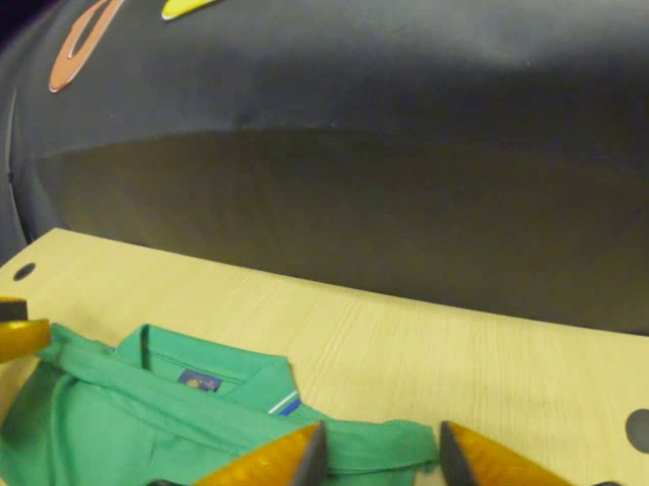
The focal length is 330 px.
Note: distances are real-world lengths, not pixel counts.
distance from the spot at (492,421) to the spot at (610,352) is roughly 15.4 cm
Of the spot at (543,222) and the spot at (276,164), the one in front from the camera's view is the spot at (543,222).
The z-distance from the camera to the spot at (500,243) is 21.8 cm.
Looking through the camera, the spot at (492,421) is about 15.7 cm away.
